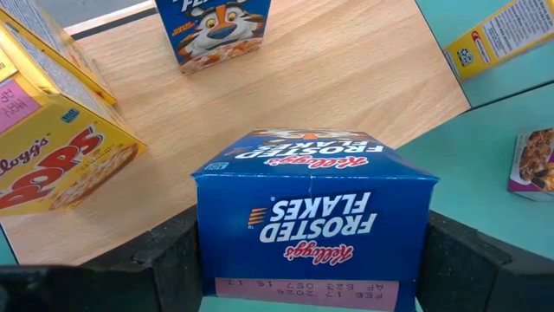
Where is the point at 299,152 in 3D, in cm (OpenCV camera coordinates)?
(0.7, -0.2, 9.8)

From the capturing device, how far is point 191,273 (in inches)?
3.09

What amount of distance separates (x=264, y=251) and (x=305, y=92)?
19.6 centimetres

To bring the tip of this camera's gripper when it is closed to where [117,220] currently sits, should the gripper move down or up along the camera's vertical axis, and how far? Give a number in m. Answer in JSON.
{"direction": "down", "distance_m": 0.028}

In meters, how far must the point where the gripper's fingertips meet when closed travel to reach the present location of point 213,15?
0.136

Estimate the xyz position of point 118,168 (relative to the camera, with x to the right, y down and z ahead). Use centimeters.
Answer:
(-12.0, 0.7, 20.7)

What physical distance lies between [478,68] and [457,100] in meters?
0.046

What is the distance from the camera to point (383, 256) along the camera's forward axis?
0.078 metres

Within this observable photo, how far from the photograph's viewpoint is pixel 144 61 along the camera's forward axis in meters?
0.230

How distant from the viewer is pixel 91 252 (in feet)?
0.674

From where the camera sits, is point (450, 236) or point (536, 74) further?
point (536, 74)

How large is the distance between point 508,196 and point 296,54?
0.300 meters

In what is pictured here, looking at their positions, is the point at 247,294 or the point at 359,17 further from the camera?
the point at 359,17

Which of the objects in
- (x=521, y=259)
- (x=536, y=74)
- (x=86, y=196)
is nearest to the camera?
(x=521, y=259)

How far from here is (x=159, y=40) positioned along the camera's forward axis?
9.24 inches

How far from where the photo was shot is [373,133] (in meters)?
0.259

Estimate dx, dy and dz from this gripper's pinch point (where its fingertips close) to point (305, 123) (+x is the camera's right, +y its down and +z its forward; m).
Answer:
(0.013, -0.050, 0.139)

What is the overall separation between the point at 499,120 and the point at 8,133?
438 millimetres

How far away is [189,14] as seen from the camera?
0.164m

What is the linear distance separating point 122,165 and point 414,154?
289 mm

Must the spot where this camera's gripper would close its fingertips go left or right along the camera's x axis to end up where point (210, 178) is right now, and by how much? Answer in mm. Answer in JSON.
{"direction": "left", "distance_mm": 29}

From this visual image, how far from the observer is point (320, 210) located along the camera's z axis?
0.247 ft

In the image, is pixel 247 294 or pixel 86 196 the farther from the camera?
pixel 86 196

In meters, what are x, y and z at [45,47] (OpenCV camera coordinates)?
(-0.114, -0.054, 0.136)

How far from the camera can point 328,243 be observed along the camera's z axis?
0.077m

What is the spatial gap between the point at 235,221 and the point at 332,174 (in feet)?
0.098

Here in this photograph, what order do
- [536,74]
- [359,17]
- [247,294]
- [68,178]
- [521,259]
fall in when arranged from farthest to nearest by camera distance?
[536,74] → [359,17] → [68,178] → [247,294] → [521,259]
